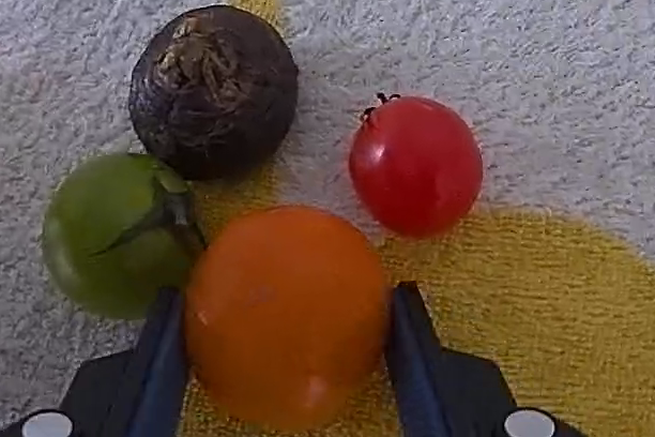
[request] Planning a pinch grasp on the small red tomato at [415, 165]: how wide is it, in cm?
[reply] 2.5 cm, roughly.
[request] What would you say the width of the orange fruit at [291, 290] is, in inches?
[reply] It measures about 1.4 in.
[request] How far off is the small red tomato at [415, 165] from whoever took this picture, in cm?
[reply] Close to 12.0 cm.
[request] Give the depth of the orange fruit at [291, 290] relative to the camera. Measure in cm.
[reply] It's about 10.6 cm away.
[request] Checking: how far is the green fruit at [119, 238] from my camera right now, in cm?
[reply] Roughly 12.0 cm from the viewpoint.
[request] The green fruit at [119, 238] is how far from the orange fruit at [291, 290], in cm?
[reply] It's about 3.6 cm.
